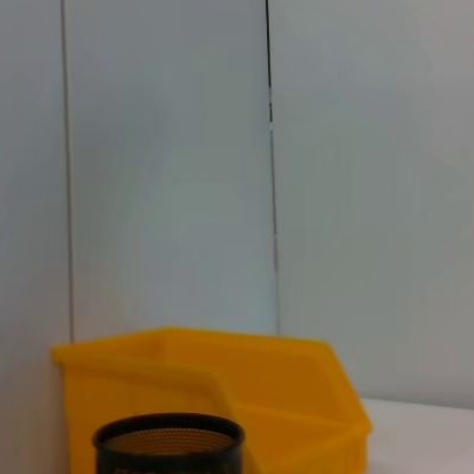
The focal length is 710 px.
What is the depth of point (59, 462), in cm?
60.1
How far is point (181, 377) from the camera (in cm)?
49.9
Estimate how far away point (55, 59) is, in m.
0.62
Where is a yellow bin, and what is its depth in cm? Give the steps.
Location: (284, 387)
Endpoints: (66, 406), (361, 406)
Apparent span = 361 - 66 = 295 px
Actual span ~ 23.4 cm
Depth = focal length * actual span / apparent span = 710 * 23.4 / 295 = 56.3 cm
